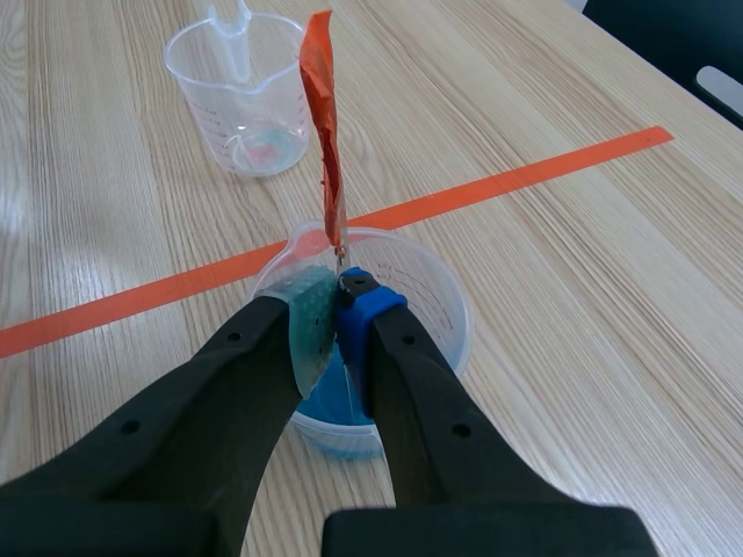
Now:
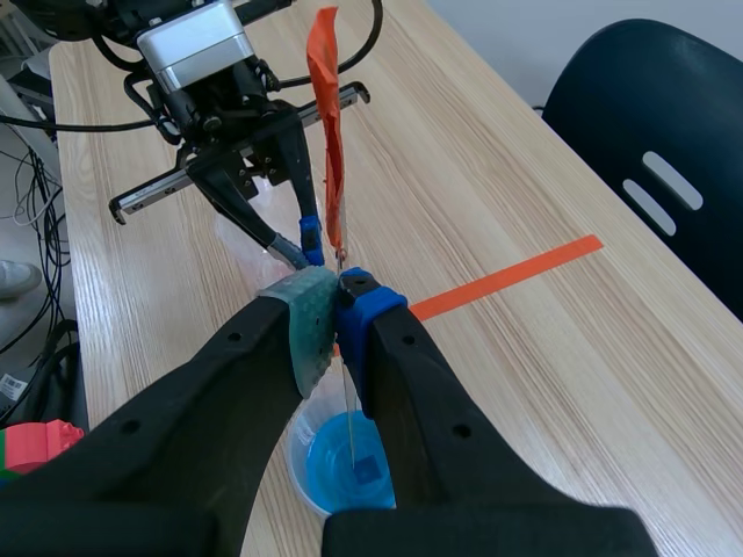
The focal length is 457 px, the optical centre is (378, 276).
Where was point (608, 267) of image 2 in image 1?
[684, 161]
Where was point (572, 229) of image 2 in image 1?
[633, 120]
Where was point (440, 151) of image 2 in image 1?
[462, 40]
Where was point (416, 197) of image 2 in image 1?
[433, 83]
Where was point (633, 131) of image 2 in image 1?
[686, 42]
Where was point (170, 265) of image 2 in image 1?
[112, 145]
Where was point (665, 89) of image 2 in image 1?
out of view
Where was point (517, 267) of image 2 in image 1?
[566, 157]
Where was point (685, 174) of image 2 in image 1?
out of view
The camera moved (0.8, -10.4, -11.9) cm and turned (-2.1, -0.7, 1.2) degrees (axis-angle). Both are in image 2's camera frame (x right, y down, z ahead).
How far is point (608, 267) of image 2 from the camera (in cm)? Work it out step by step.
Match in image 1: (684, 161)
Lens distortion: small
Without the rotation = (684, 161) rotated by (2.1, 0.7, -1.2) degrees = (693, 135)
Parallax in y = 135 − 267 = -132 px
Pixels from centre = 135 − 276 = -141 px
Depth = (focal length × move down − pixels from centre × move ahead) / parallax = (457 × (-10.4) − (-141) × (-11.9)) / (-132) = (-4752.8 − 1677.9) / (-132) = -6430.7 / (-132) = 48.7 cm
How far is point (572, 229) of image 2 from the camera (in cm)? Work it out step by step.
Match in image 1: (633, 120)
Lens distortion: small
Without the rotation = (633, 120) rotated by (2.1, 0.7, -1.2) degrees = (640, 94)
Parallax in y = 94 − 229 = -135 px
Pixels from centre = 94 − 276 = -182 px
Depth = (focal length × move down − pixels from centre × move ahead) / parallax = (457 × (-10.4) − (-182) × (-11.9)) / (-135) = (-4752.8 − 2165.8) / (-135) = -6918.6 / (-135) = 51.2 cm
